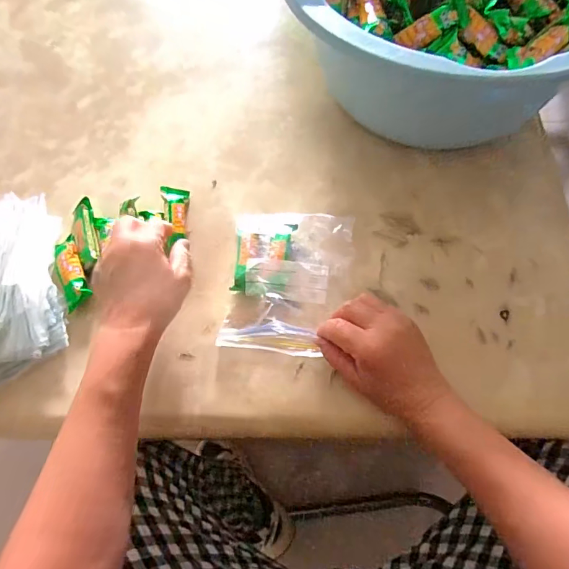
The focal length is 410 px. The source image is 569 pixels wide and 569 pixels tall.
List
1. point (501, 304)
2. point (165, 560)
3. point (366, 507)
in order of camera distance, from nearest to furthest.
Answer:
point (165, 560) < point (501, 304) < point (366, 507)

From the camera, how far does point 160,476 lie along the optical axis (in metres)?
0.427

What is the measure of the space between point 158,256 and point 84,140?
288mm

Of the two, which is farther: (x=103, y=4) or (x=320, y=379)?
(x=103, y=4)

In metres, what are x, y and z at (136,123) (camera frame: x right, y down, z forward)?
(-0.194, -0.211, 0.536)

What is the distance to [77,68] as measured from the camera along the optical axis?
1.887ft

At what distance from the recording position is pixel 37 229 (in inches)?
16.78

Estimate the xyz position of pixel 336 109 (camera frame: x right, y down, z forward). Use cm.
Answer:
(6.7, -22.4, 52.2)

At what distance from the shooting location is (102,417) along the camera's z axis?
29.7cm

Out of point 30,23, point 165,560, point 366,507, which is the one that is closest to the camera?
point 165,560

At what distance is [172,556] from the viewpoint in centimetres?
38.6

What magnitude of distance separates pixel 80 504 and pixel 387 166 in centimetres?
44.6

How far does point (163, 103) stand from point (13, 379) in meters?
0.380

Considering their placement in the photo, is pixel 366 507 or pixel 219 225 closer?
pixel 219 225

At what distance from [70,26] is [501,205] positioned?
64.7 cm

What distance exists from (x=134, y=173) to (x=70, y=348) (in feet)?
0.730

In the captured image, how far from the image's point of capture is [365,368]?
1.160 feet

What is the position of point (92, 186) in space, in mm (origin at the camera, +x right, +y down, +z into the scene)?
(-233, -119, 493)

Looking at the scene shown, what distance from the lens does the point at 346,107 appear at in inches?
20.39

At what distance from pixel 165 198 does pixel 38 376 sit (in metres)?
0.223

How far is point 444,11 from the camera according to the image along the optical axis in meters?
0.377

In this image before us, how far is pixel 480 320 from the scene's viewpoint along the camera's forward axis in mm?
416

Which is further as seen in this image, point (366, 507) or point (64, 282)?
point (366, 507)
